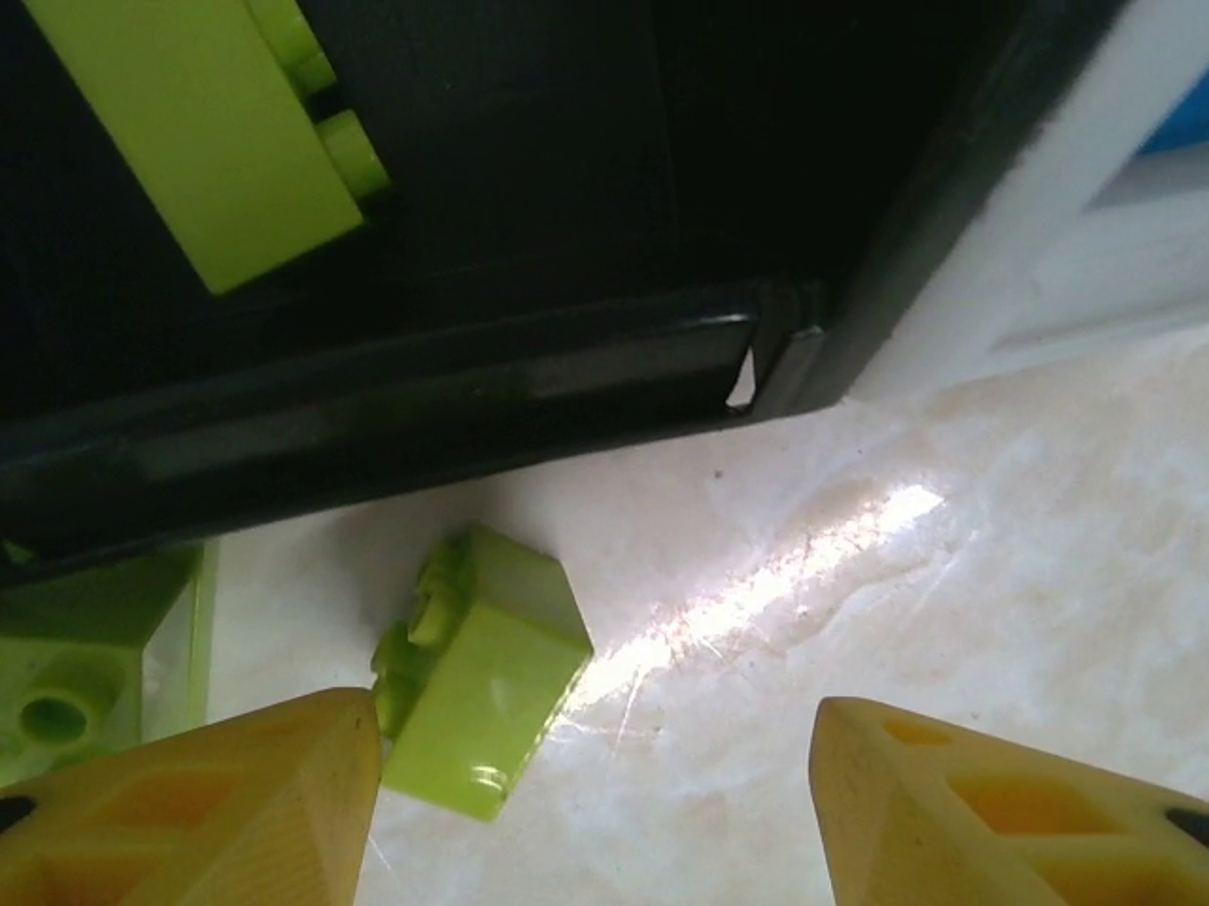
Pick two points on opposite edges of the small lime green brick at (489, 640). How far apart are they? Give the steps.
Actual size ≈ 4.3 cm
Edges: (405, 794), (539, 551)
Size in pixels = √((539 − 405)² + (794 − 551)²) = 277 px
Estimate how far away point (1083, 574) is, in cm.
15.8
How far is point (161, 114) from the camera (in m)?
0.076
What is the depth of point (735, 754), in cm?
15.3
